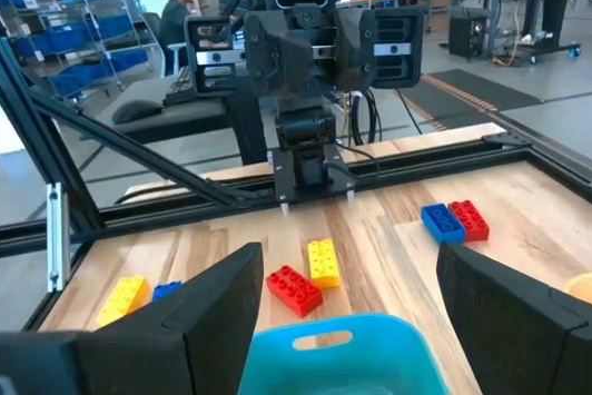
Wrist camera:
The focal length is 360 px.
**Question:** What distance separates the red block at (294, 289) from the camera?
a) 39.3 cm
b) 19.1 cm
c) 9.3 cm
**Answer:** a) 39.3 cm

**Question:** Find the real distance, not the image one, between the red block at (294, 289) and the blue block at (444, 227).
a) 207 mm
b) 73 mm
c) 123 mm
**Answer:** a) 207 mm

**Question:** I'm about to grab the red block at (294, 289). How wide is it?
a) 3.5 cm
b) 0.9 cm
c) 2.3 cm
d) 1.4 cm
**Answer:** a) 3.5 cm

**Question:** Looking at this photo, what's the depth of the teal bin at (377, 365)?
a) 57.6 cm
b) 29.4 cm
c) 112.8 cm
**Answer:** b) 29.4 cm

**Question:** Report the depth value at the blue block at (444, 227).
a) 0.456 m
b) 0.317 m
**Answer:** a) 0.456 m

